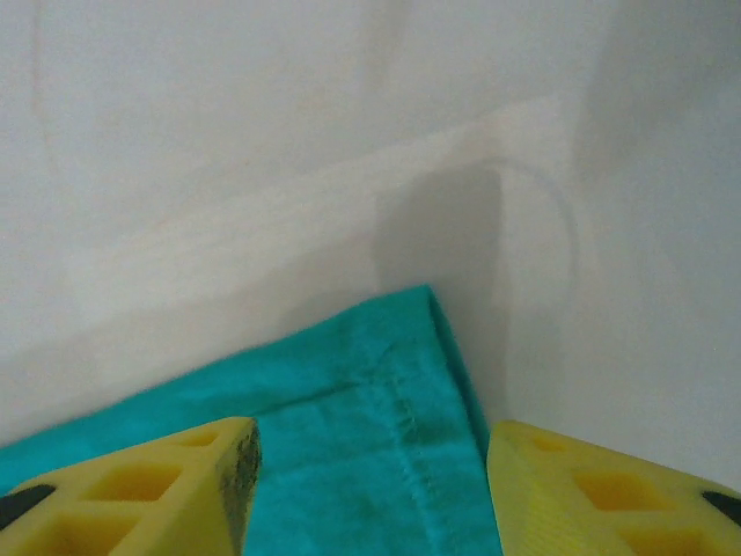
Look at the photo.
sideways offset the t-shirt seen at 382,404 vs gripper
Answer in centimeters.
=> 0.2 cm to the right
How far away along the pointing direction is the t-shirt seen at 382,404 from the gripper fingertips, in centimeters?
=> approximately 1.6 cm
